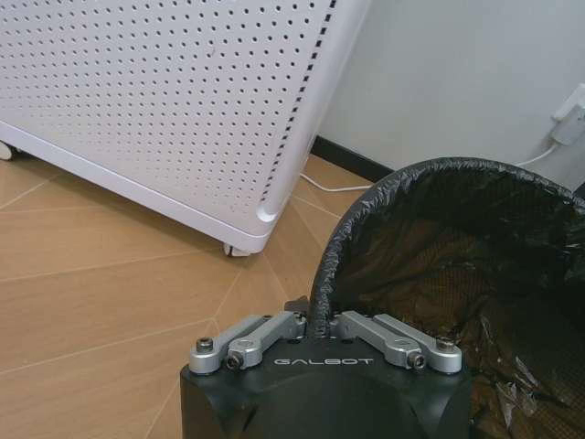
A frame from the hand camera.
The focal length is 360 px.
Which one is closer to the lens, point (x=164, y=240) or point (x=272, y=89), in this image? Answer in a sentence. Point (x=272, y=89) is nearer the lens.
Depth estimate for point (x=262, y=143), please. Answer in mm. Tell me briefly. 488 mm, roughly.
Which is nearest the camera out of point (x=300, y=264) and point (x=210, y=68)? Tell me briefly. Point (x=210, y=68), I think.
Q: distance between point (x=264, y=234) and point (x=272, y=89)? Answer in mm. Tell me briefly. Approximately 246 mm.
If you stretched a string from point (x=164, y=240) straight to point (x=300, y=264), how long would it be? Answer in mm. Answer in a sentence. I get 263 mm.
